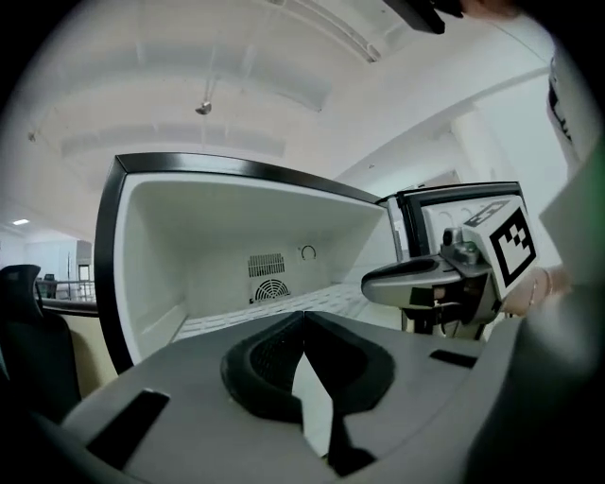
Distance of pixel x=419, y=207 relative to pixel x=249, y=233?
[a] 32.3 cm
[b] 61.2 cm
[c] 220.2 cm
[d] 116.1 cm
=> [a] 32.3 cm
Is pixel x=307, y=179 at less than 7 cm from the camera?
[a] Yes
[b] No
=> [b] No
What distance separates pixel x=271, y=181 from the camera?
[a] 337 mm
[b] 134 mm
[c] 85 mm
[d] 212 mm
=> [b] 134 mm
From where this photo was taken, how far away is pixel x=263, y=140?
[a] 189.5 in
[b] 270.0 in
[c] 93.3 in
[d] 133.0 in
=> [c] 93.3 in
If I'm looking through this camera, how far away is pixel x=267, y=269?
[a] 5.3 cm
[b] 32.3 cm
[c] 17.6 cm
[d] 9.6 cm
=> [b] 32.3 cm
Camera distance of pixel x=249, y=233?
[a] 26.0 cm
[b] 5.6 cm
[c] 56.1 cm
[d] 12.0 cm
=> [a] 26.0 cm
